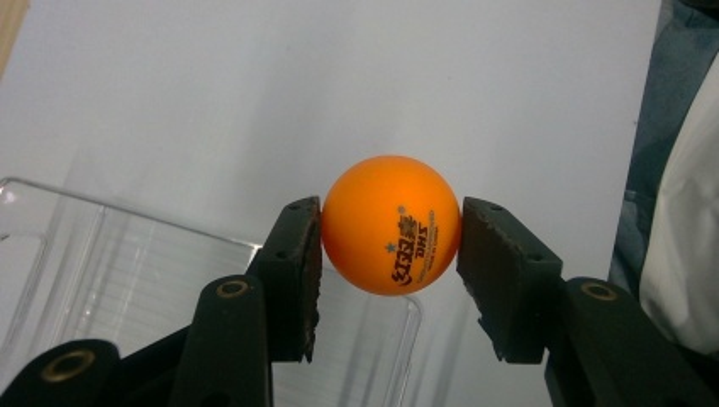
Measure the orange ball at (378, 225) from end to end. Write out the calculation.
Physical span ≈ 3.3 cm
Edge pixels: (321, 225), (460, 225)
Span in pixels = 460 − 321 = 139 px
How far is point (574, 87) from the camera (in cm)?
25.8
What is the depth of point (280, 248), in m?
0.074
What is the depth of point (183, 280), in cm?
27.7
